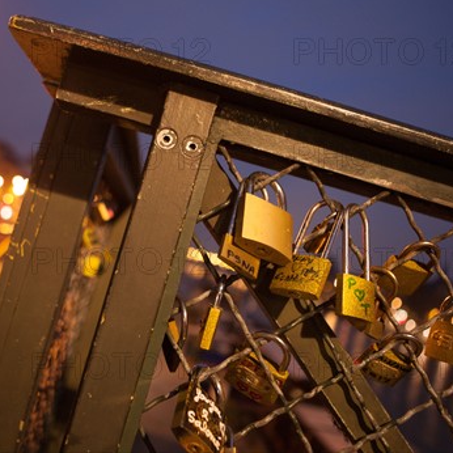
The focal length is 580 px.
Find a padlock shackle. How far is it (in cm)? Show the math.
Pixel: (348, 238)
Edge pixels: (354, 203), (367, 279)
Span in the image = √((367 − 354)² + (279 − 203)²) = 77 px
Physical span ≈ 6.3 cm
Depth = focal length × physical span ÷ span in the image = 580 × 6.3 ÷ 77 = 47.5 cm
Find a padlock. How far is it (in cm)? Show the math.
Pixel: (355, 284)
Edge pixels: (354, 204), (358, 320)
Span in the image = √((358 − 354)² + (320 − 204)²) = 116 px
Physical span ≈ 9.0 cm
Depth = focal length × physical span ÷ span in the image = 580 × 9.0 ÷ 116 = 45.0 cm
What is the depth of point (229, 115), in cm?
47.6
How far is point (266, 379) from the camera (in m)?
0.475
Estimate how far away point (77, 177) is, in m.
0.509
